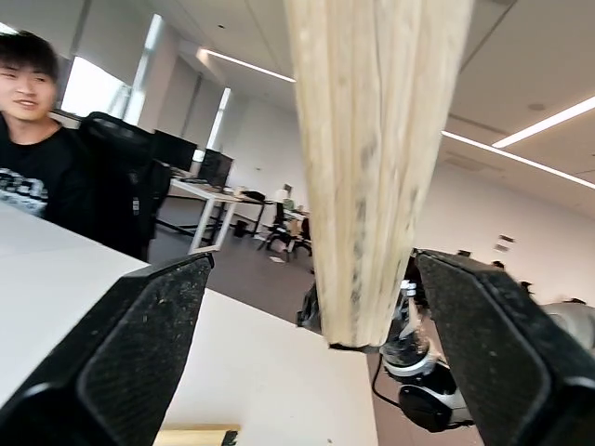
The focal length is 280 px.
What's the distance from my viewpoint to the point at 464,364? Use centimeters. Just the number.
7.1
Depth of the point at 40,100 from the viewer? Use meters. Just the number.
0.808
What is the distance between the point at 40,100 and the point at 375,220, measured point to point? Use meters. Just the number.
1.139
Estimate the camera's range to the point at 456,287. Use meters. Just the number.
0.075
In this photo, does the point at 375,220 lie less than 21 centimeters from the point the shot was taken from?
yes
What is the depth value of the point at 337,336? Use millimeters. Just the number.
128
